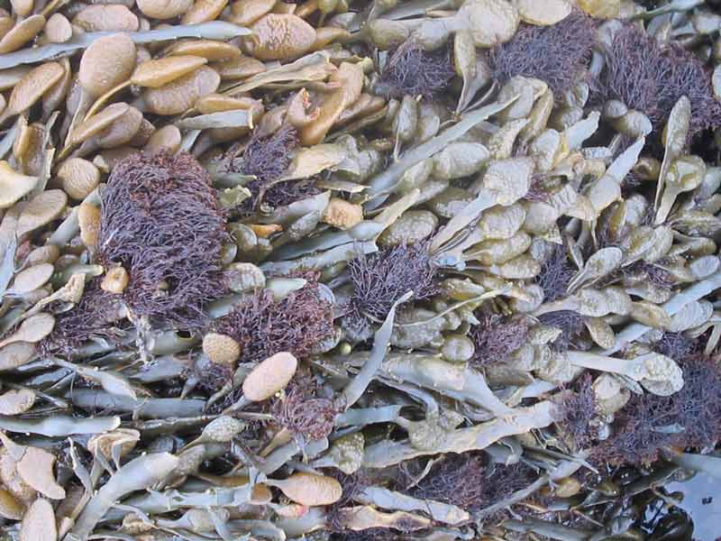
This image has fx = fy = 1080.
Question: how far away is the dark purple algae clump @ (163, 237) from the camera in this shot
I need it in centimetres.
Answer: 33.0 centimeters or so.

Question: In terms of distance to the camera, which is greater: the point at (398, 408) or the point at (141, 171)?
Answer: I think the point at (398, 408).

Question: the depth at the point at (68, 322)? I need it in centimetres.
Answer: Roughly 33.6 centimeters.

